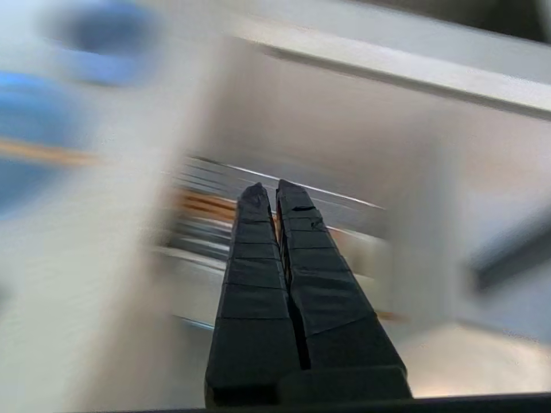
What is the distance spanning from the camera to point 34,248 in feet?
1.10

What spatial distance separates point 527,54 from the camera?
0.59 m

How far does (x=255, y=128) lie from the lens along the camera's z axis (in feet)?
2.49

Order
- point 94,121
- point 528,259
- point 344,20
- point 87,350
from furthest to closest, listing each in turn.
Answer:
point 528,259 → point 344,20 → point 94,121 → point 87,350

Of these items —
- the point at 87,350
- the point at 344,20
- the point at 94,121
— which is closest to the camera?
the point at 87,350

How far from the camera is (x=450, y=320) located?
0.44 m

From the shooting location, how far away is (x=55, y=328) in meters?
0.30

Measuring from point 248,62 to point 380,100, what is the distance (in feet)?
0.76

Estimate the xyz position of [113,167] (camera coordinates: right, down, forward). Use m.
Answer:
(-0.177, -0.042, 0.392)

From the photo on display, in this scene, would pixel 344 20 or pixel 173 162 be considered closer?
pixel 173 162

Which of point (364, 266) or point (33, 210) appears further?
point (364, 266)

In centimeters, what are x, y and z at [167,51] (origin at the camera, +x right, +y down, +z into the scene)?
(-15.0, -21.3, 50.0)

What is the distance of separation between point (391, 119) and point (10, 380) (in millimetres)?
645

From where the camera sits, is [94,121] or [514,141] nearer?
[94,121]

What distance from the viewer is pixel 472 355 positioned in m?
1.15

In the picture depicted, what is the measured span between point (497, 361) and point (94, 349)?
1229 millimetres

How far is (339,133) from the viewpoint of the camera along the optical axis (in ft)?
2.39

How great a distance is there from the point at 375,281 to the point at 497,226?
398 millimetres

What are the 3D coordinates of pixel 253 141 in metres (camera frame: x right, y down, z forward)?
(-0.051, -0.138, 0.800)

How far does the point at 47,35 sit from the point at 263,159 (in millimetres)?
473

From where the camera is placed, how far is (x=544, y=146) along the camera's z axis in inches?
25.98

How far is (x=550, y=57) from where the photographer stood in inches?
23.25

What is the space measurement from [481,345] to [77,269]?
1219 mm
